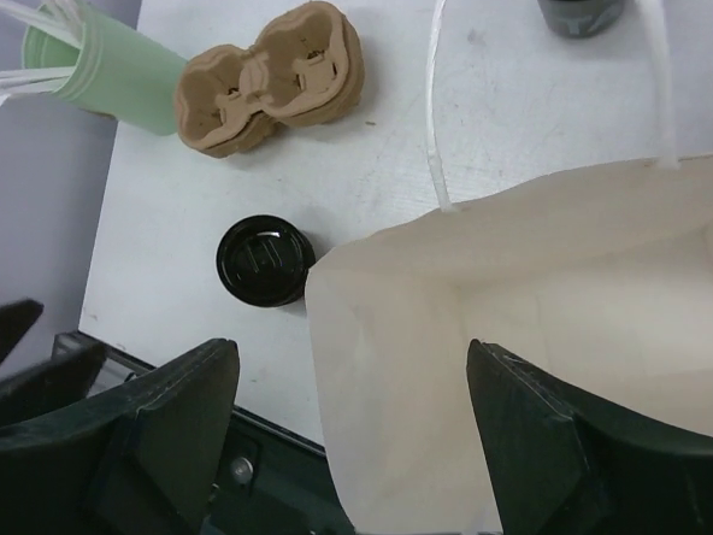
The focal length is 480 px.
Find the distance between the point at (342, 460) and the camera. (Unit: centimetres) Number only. 20.6
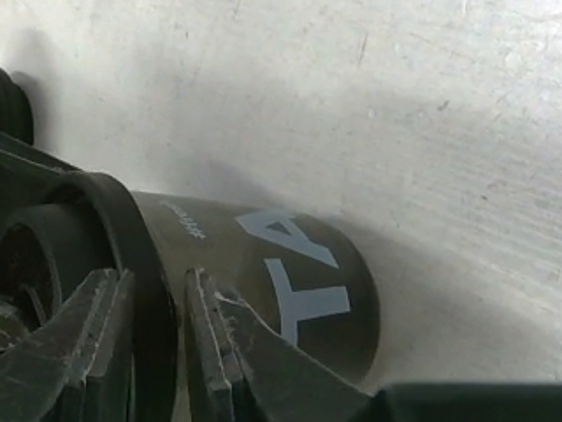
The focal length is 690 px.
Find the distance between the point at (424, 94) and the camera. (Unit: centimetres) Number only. 21.1
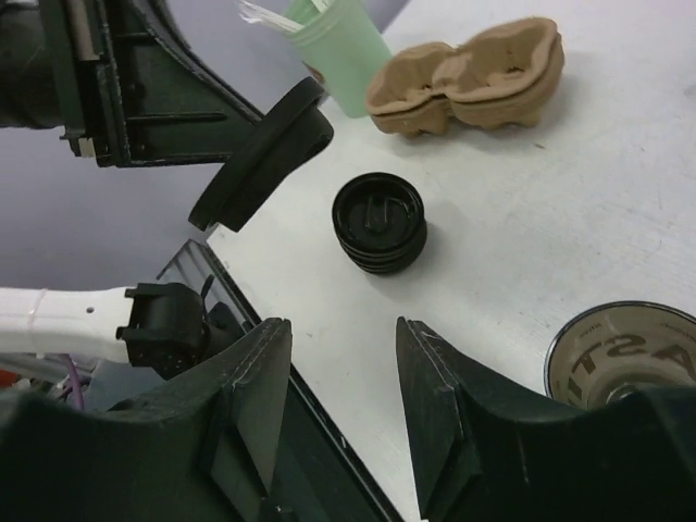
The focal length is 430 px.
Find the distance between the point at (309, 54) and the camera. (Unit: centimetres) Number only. 55.9
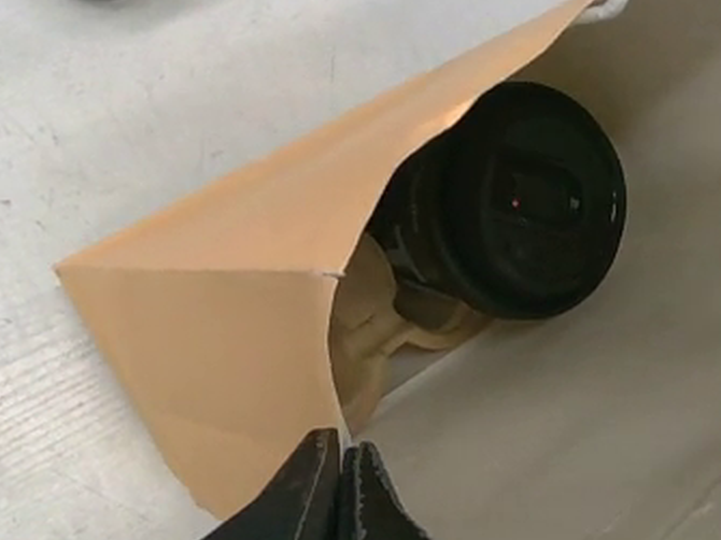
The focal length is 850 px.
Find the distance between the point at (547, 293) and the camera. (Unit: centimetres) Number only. 32.2
